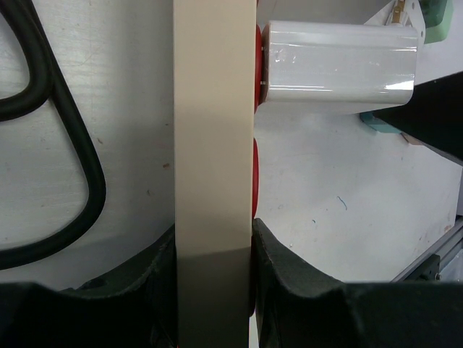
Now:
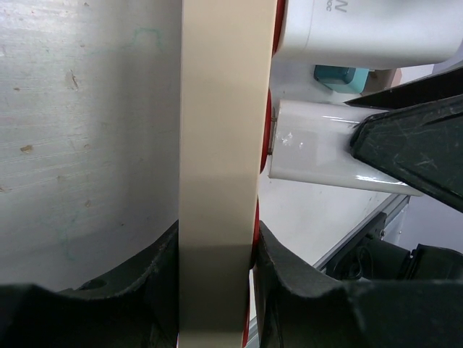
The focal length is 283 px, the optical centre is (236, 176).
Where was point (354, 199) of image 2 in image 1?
[403, 237]
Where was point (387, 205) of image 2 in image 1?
[439, 248]
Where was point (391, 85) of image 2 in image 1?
hidden
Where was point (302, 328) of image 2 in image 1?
on the gripper
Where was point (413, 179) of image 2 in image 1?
moved
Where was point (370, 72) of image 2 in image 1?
hidden
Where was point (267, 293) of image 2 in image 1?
on the gripper
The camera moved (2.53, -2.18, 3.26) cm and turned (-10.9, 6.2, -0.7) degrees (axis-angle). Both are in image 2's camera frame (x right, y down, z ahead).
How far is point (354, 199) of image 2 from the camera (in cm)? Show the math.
In image 1: (403, 237)
Lens distortion: small
Without the rotation = (403, 237) rotated by (10.9, -6.2, 0.7) degrees = (361, 182)
Shift in y = 182 − 199 = -17 px
Pixels from centre = 182 − 176 = 6 px
Depth = (focal length × move down − pixels from centre × move ahead) / shift = (283 × (-2.18) − 6 × 3.26) / (-17) = (-616.94 − 19.56) / (-17) = -636.5 / (-17) = 37.4 cm
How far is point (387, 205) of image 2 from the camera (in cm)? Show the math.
In image 1: (439, 248)
Lens distortion: small
Without the rotation = (439, 248) rotated by (10.9, -6.2, 0.7) degrees = (390, 192)
Shift in y = 192 − 205 = -13 px
Pixels from centre = 192 − 176 = 16 px
Depth = (focal length × move down − pixels from centre × move ahead) / shift = (283 × (-2.18) − 16 × 3.26) / (-13) = (-616.94 − 52.16) / (-13) = -669.1 / (-13) = 51.5 cm
